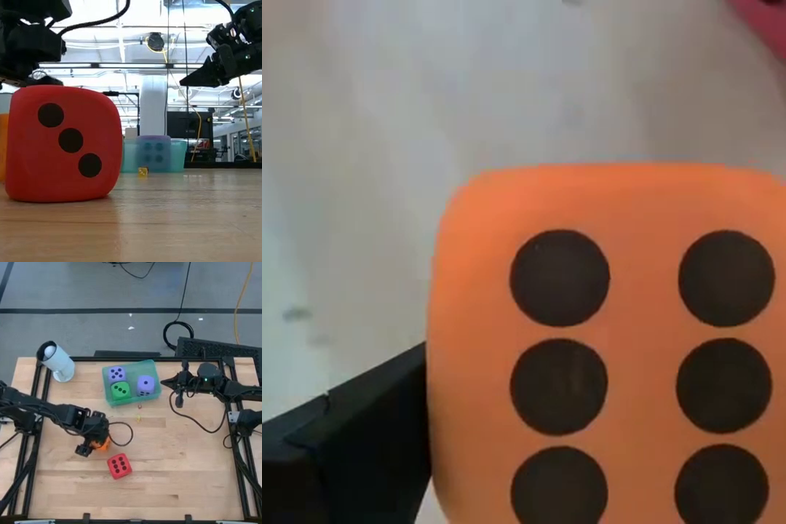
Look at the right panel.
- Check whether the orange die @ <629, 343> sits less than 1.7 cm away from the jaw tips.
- nope
